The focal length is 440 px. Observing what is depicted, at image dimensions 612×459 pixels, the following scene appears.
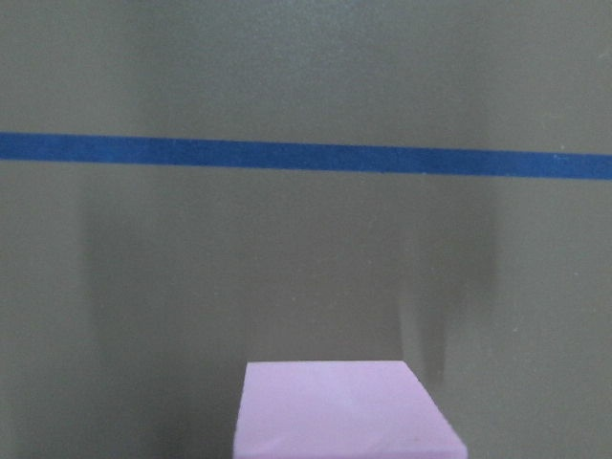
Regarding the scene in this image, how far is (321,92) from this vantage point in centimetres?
16.5

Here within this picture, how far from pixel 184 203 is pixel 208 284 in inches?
1.28

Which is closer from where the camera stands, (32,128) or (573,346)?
(32,128)

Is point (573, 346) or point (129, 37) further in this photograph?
point (573, 346)

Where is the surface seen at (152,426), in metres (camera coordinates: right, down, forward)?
(-0.061, 0.080, 0.176)

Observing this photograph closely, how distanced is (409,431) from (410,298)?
60mm

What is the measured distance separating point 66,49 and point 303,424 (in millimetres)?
151

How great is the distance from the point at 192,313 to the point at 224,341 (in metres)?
0.017

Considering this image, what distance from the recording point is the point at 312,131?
167 mm

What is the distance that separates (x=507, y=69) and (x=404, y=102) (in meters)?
0.042

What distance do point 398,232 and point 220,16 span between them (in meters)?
0.104

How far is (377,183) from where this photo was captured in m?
0.170

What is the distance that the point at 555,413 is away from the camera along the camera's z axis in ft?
0.609

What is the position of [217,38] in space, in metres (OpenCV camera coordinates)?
(-0.032, -0.069, 0.161)

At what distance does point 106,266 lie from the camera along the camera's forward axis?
0.168 m

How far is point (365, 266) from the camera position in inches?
6.84

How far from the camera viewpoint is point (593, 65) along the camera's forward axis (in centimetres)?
17.0

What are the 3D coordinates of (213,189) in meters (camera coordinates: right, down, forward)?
(-0.035, -0.014, 0.167)

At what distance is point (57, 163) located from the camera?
16.2 centimetres

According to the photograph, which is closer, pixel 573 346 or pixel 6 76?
pixel 6 76

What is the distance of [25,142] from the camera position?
161 mm
